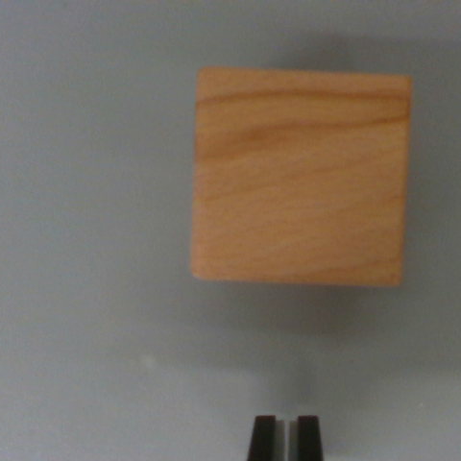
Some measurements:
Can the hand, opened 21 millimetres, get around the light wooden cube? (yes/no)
No.
